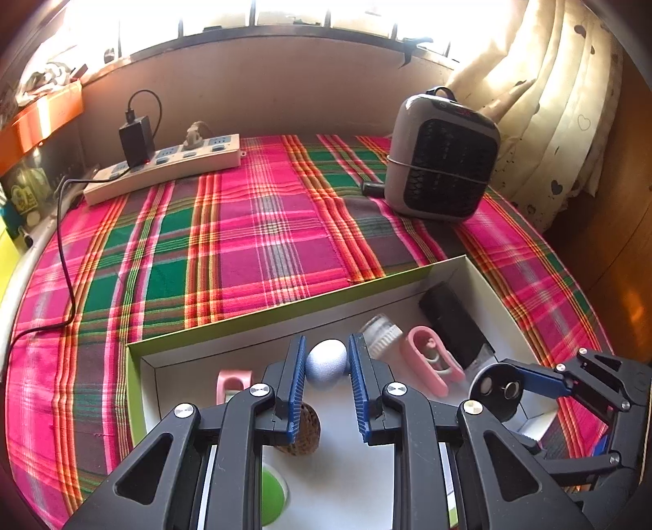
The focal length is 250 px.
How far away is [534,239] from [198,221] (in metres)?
0.454

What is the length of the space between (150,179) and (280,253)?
9.23 inches

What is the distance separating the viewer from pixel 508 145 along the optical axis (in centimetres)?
41.1

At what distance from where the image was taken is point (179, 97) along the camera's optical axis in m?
0.320

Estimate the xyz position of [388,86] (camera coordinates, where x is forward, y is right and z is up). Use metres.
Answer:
(0.398, 0.128, 0.394)

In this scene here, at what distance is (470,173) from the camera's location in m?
0.209

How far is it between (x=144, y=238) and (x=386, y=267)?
0.773ft

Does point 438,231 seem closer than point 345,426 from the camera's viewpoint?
No

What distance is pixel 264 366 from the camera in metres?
0.143

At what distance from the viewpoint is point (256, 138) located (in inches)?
14.79

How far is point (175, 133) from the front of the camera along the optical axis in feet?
1.215

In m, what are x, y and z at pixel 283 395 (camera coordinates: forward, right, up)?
(0.076, -0.014, -0.039)

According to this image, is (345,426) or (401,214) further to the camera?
(401,214)

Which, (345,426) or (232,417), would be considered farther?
(345,426)

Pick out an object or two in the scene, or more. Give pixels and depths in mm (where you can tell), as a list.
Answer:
- brown wrinkled walnut-like ball [304, 432]
- grey fan heater [442, 167]: 207 mm
- white power strip [163, 171]: 262 mm
- green-topped clear stopper [272, 495]
- pink plastic clip case [230, 383]: 115 mm
- shallow green-sided cardboard box [253, 322]: 132 mm

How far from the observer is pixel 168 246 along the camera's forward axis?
0.650ft

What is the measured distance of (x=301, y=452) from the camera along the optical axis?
101 mm

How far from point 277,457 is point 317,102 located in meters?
0.534
